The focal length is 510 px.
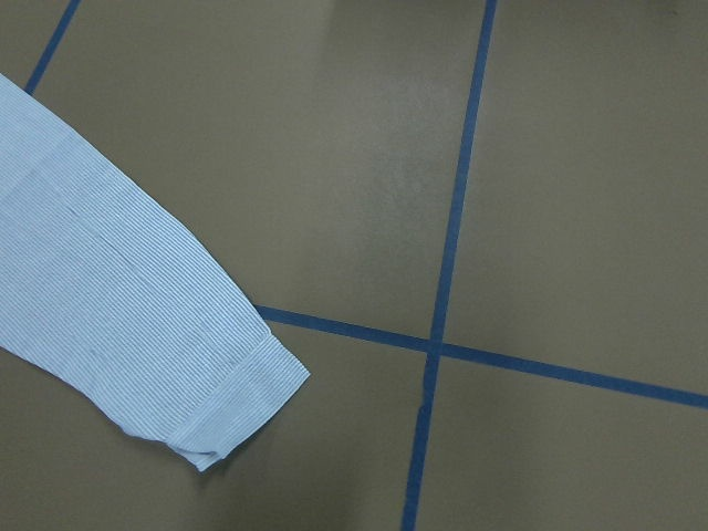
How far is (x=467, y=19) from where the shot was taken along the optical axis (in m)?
0.494

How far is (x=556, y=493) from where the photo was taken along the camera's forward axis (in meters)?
0.356

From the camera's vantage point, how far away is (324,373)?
1.258 feet

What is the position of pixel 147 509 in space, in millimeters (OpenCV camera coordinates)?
(-143, 170, 352)

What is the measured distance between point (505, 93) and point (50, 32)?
1.425 feet

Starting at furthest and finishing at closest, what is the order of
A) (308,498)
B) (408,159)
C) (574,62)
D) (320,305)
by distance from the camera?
1. (574,62)
2. (408,159)
3. (320,305)
4. (308,498)

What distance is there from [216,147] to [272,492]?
284mm

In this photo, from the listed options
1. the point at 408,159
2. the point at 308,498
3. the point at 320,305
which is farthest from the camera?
the point at 408,159

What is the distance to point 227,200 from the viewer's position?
0.430 m

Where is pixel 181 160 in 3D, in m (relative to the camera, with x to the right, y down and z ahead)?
(-0.150, -0.089, 0.442)

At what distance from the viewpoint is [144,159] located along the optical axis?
443 millimetres

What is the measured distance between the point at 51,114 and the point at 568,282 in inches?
18.43

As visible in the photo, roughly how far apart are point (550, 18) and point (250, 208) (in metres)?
0.343

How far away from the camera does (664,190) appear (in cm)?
43.3

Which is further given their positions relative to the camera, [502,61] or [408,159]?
[502,61]

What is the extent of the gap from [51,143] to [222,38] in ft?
0.596

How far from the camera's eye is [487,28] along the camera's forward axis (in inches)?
19.24

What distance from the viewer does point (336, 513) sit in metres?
0.352

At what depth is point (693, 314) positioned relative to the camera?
398 millimetres

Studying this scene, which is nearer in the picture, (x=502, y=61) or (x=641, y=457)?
(x=641, y=457)

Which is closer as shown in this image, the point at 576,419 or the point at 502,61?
the point at 576,419

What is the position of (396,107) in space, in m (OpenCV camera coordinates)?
(0.037, -0.140, 0.460)

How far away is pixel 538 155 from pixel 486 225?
8.3cm
